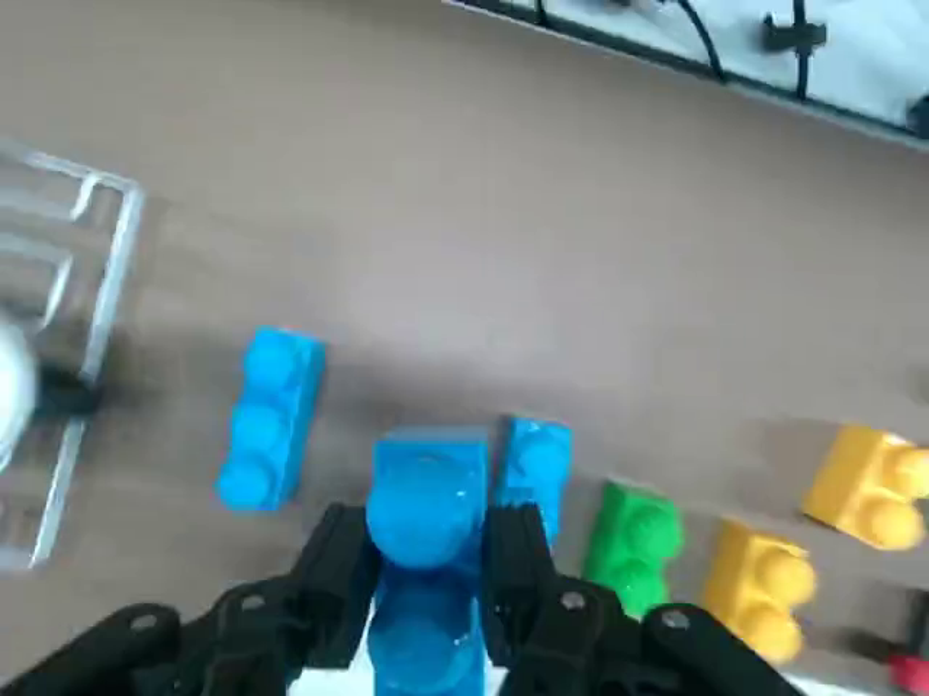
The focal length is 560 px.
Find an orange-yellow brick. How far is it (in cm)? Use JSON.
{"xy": [873, 477], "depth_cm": 31.8}
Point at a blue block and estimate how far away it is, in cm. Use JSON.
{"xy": [285, 363], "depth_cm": 28.3}
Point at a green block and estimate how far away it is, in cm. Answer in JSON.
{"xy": [636, 537], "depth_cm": 29.8}
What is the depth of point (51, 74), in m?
0.33
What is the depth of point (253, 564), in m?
0.34
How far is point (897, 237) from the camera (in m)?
0.36
